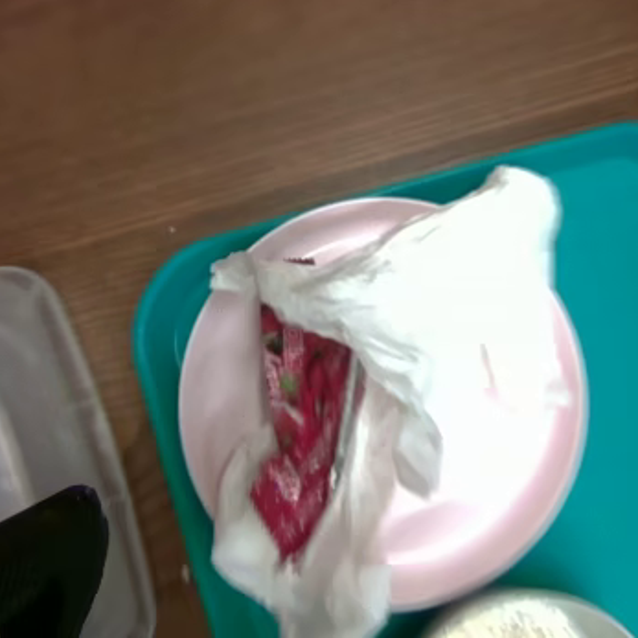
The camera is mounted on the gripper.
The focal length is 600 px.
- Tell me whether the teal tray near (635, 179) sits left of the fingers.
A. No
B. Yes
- A
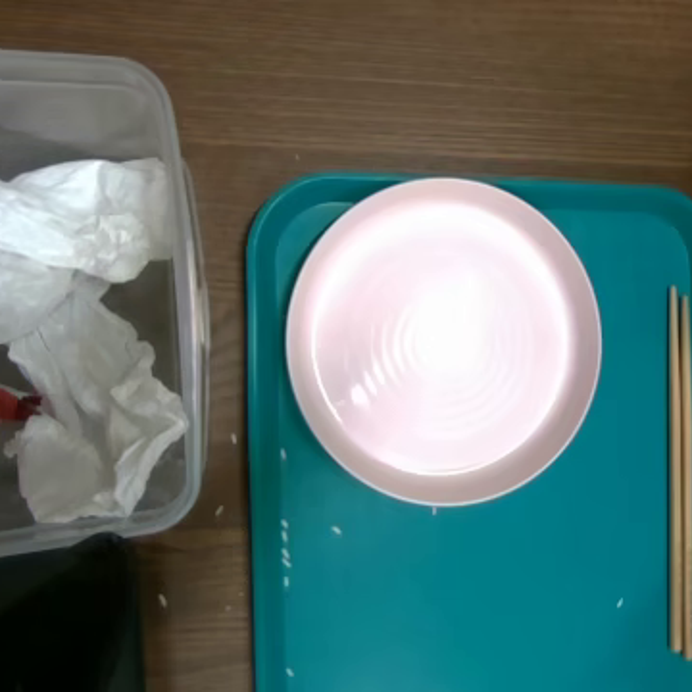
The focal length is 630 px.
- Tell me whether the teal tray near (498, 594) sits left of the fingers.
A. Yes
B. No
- B
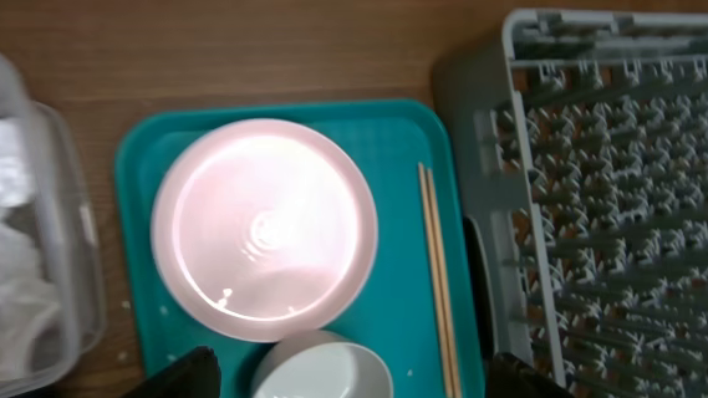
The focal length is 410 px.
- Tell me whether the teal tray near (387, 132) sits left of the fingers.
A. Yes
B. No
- B
